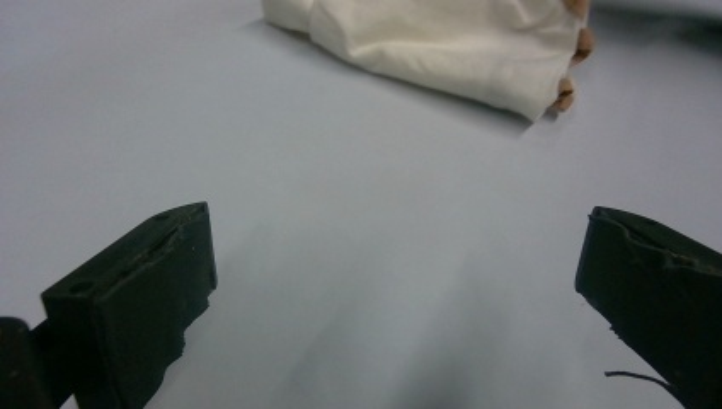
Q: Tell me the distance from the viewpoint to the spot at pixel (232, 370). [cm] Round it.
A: about 12 centimeters
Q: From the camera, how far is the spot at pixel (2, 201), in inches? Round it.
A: about 6 inches
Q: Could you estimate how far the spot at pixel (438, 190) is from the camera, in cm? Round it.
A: about 18 centimeters
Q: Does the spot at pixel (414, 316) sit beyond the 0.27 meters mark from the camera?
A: no
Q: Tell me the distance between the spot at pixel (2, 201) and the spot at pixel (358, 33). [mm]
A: about 208 millimeters
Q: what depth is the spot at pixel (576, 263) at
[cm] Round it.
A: about 16 centimeters
